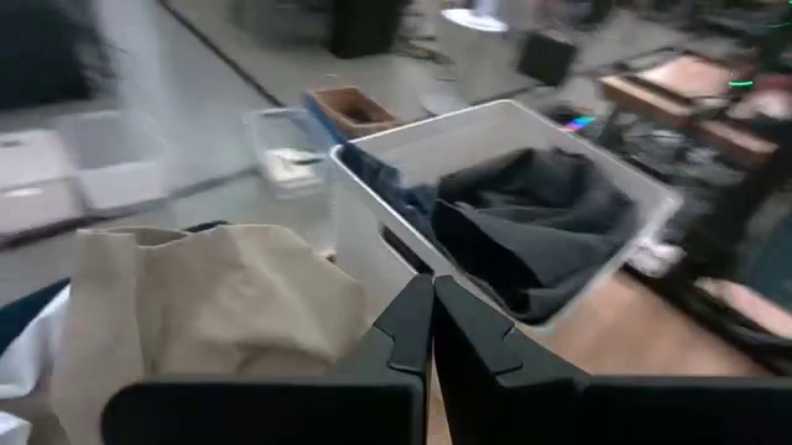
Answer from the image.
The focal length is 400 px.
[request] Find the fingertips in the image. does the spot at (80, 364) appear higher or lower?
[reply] Lower.
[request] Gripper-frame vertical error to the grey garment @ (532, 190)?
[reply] Down 7 centimetres.
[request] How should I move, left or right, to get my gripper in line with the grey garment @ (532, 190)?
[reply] Right.
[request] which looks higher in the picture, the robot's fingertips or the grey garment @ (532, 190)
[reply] The grey garment @ (532, 190).
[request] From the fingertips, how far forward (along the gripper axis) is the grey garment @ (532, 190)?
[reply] 38 centimetres.
